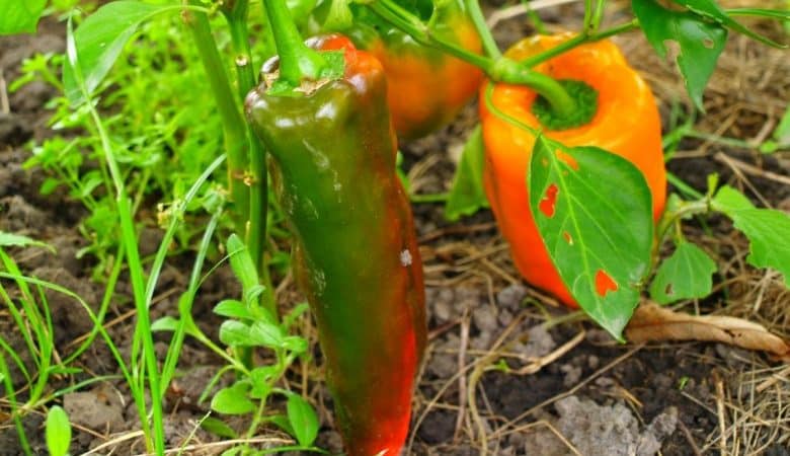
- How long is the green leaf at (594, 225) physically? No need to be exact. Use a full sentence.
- The overall length of the green leaf at (594, 225) works out to 80 mm.
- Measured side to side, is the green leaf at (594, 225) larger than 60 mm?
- nope
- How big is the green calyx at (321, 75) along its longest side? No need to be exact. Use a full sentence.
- The length of the green calyx at (321, 75) is about 30 mm.
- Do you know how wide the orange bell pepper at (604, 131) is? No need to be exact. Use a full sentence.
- For the orange bell pepper at (604, 131), the width is 89 mm.
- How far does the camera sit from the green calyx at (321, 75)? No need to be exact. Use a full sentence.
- In camera coordinates, the green calyx at (321, 75) has a depth of 569 mm.
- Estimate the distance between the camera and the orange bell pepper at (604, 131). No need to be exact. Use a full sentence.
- The photo places the orange bell pepper at (604, 131) at a depth of 650 mm.
